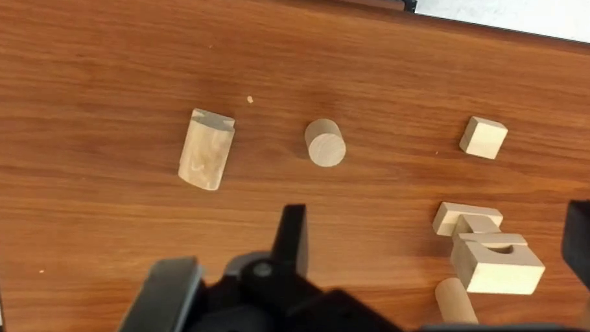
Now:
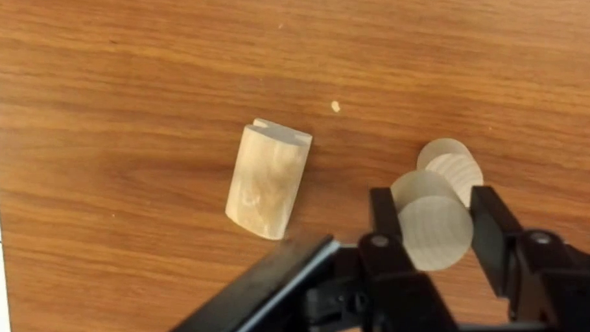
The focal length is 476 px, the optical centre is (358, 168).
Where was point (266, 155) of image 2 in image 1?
[207, 138]
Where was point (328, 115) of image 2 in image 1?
[245, 105]
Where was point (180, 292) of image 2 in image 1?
[138, 228]
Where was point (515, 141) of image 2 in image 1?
[366, 119]
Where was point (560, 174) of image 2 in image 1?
[392, 137]
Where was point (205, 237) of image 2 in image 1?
[156, 188]
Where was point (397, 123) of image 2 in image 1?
[291, 109]
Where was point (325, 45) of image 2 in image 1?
[242, 59]
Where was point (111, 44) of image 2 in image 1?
[77, 56]
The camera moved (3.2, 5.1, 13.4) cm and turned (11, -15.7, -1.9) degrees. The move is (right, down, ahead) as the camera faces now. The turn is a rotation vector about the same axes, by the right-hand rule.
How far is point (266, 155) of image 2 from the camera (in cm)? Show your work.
In image 1: (207, 138)
Lens distortion: small
Without the rotation = (207, 138) rotated by (-11, 15.7, 1.9) degrees = (342, 227)
Parallax in x = 342 - 266 = 76 px
Pixels from centre = 342 - 358 = -16 px
Depth = (focal length · move right - pixels from centre · move ahead) / parallax = (476 · 3.2 - (-16) · 13.4) / 76 = (1523.2 - (-214.4)) / 76 = 1737.6 / 76 = 22.9 cm
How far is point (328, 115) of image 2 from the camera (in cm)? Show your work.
In image 1: (245, 105)
Lens distortion: small
Without the rotation = (245, 105) rotated by (-11, 15.7, 1.9) degrees = (379, 196)
Parallax in y = 196 - 115 = 81 px
Pixels from centre = 196 - 168 = 28 px
Depth = (focal length · move down - pixels from centre · move ahead) / parallax = (476 · 5.1 - 28 · 13.4) / 81 = (2427.6 - 375.2) / 81 = 2052.4 / 81 = 25.3 cm
